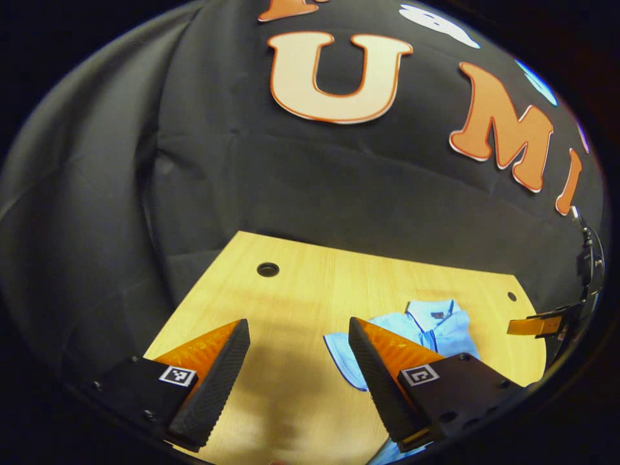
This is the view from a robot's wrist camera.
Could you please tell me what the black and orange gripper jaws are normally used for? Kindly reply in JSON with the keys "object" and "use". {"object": "gripper jaws", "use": "grasping and holding objects"}
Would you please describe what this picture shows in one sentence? A light blue collared shirt lies on a pale wooden table, with large decorative letters on a black cloth backdrop behind it.
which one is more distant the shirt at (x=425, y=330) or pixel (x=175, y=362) the shirt at (x=425, y=330)
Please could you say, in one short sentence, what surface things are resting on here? They are resting on a light wooden tabletop.
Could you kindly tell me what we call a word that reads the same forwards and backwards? A palindrome
